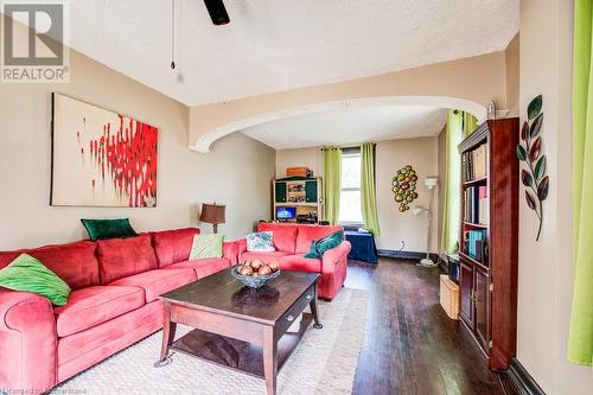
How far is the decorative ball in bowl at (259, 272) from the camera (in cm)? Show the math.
Endpoints: (237, 280), (277, 264)
Actual span ~ 34.4 cm
Apparent span = sqrt((277 - 237)**2 + (280 - 264)**2) = 43 px
Focal length ~ 240 px
Depth = focal length * actual span / apparent span = 240 * 34.4 / 43 = 192.0 cm
